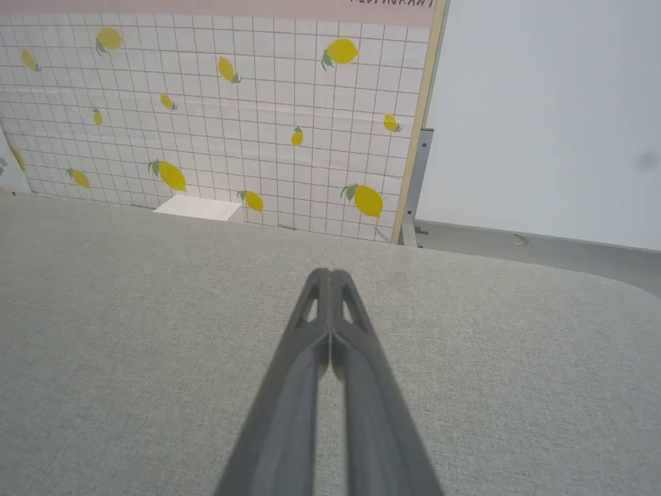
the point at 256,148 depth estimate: 91.2 centimetres
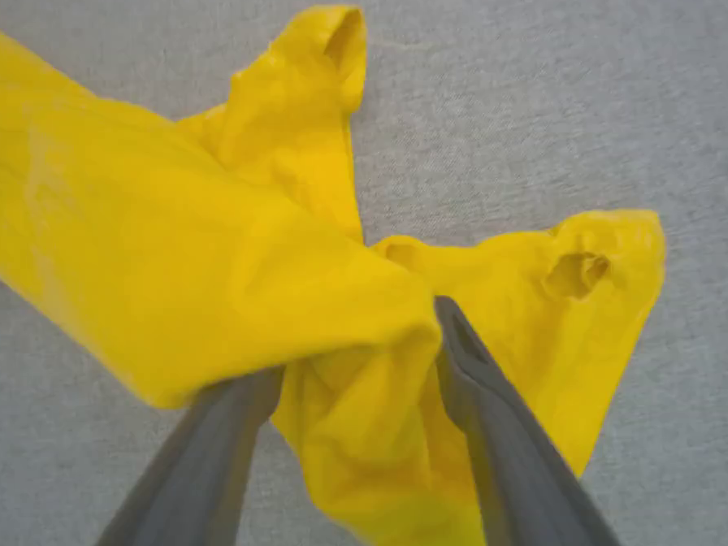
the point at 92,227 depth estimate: 8.9 centimetres
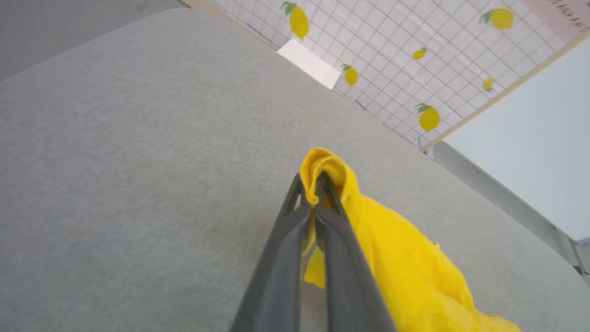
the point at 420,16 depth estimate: 67.4 centimetres
